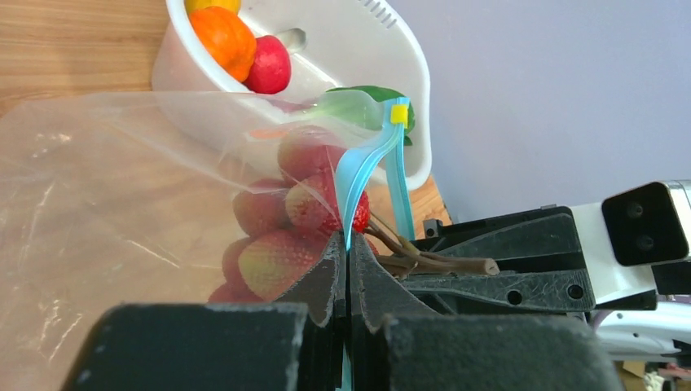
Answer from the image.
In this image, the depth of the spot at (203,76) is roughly 28 cm.
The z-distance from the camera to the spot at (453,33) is 70 cm.
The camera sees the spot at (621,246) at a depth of 20 cm.
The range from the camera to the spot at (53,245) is 29 cm.
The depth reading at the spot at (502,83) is 67 cm.
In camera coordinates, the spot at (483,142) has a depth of 73 cm.
